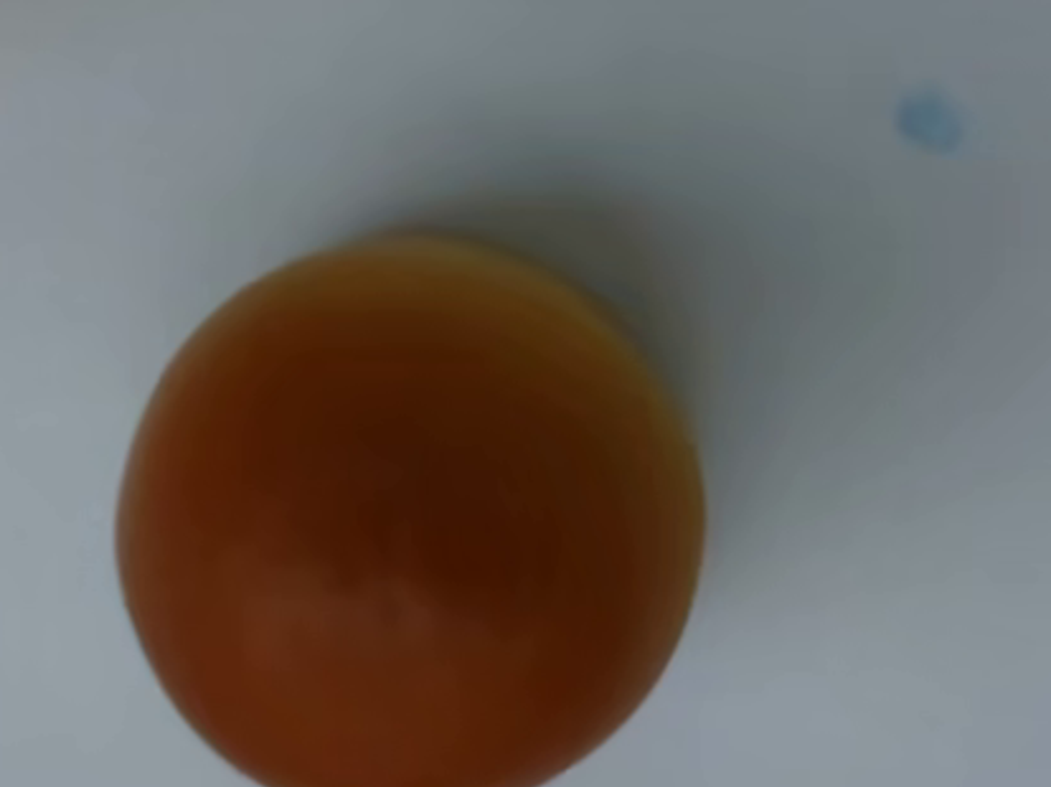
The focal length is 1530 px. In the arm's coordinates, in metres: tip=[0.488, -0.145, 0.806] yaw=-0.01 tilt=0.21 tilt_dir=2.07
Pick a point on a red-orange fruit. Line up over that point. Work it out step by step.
Red-orange fruit: pixel (415, 501)
Going straight down, the gripper lands at: (567, 457)
Offset right in the picture ≈ -0.015 m
Offset up in the picture ≈ -0.003 m
Picture right, in the arm's axes = (cos(yaw), sin(yaw)) = (cos(-0.01), sin(-0.01)) = (1.000, -0.010)
Picture up, in the arm's axes = (-sin(yaw), cos(yaw)) = (0.010, 1.000)
Move = offset right × picture right + offset up × picture up = -0.015 × (1.000, -0.010) + (-0.003) × (0.010, 1.000) = (-0.015, -0.003) m
Target = tip + move = (0.488, -0.145) + (-0.015, -0.003) = (0.473, -0.148) m
Length of the move = √((-0.015)² + (-0.003)²) = 0.015 m
Already lined up (within 0.02 m)? 0.015 < 0.02, so yes
